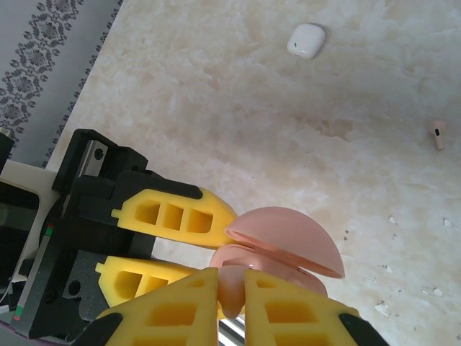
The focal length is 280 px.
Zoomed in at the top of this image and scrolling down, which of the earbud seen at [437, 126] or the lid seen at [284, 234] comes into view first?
the earbud
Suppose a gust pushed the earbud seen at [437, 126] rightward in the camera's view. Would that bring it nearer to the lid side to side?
no
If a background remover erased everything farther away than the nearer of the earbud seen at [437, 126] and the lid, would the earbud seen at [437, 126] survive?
no
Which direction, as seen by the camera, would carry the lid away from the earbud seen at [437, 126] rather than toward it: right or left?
left
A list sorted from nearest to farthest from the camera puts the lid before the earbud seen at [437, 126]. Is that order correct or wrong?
correct
